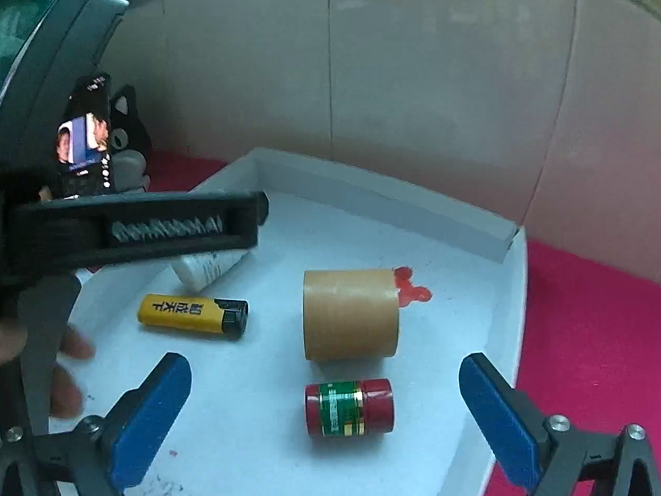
Would the NumPy slice img[:, img.shape[1] // 2:] include the yellow lighter at (216, 316)? Answer: no
With image rows numbered from the top starting at zero, is the row number of the green label at (341, 399) larger than that of the tan roll at (349, 309)? Answer: yes
Would a gripper nudging the yellow lighter at (216, 316) straight to the image's closest side edge push it right or left? Answer: left
Suppose the tan roll at (349, 309) gets the label 'smaller item' and the green label at (341, 399) gets 'larger item'. Is that labeling mistaken? Answer: yes
